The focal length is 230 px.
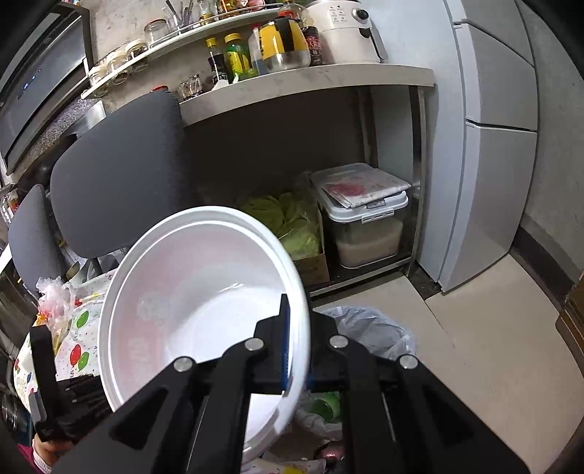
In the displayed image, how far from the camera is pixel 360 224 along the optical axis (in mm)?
649

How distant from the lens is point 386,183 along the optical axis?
0.652 meters

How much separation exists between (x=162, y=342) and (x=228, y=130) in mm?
805

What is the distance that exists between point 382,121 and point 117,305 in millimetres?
920

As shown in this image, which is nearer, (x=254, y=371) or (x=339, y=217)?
(x=254, y=371)

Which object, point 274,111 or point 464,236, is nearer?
point 464,236

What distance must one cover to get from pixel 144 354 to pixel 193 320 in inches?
1.84

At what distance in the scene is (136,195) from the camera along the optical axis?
1.078ft

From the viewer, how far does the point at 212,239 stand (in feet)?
0.452

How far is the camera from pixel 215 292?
0.483ft

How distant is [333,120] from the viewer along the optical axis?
78.6cm

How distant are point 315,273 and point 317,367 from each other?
63.5cm

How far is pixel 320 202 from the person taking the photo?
70.4cm

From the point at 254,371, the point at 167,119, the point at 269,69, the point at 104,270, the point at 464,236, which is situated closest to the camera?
the point at 254,371

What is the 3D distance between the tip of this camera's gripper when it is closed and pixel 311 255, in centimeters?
53.8

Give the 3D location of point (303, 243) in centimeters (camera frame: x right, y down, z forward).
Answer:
(3.5, -0.6, 65.9)

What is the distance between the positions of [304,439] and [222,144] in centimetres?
95.2

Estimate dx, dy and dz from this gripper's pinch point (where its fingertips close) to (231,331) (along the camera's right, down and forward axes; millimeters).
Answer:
(-39, 18, 3)

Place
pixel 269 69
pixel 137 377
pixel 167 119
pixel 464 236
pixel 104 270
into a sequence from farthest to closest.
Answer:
pixel 104 270 → pixel 464 236 → pixel 269 69 → pixel 167 119 → pixel 137 377

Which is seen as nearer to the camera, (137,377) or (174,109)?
(137,377)

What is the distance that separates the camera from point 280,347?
7.5cm

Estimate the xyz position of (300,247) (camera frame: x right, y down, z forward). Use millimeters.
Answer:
(25, 5, 658)

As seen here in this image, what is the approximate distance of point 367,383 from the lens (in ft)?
0.183

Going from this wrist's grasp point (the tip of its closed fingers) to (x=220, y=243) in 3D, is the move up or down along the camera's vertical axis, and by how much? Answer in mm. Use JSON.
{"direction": "up", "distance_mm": 38}

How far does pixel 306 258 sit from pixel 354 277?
0.652 ft

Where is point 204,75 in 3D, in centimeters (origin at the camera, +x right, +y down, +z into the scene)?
(-31.5, -61.1, 59.1)

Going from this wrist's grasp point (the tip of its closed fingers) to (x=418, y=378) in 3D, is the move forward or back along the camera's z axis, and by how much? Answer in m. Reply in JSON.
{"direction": "back", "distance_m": 0.075}
